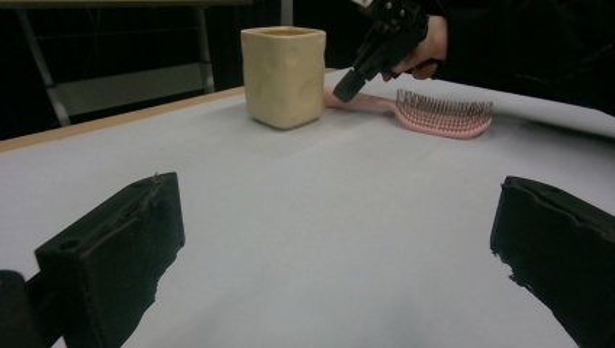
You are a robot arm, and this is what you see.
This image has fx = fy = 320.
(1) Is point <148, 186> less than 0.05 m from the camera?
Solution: Nope.
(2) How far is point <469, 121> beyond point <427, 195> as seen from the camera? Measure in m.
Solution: Around 0.127 m.
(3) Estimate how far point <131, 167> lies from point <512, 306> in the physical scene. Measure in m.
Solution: Around 0.331 m.
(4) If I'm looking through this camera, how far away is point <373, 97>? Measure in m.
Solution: Around 0.450 m.
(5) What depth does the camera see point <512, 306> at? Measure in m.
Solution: Around 0.181 m.
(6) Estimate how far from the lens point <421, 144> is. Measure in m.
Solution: Around 0.370 m.
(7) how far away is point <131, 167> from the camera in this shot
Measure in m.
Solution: Around 0.310 m.
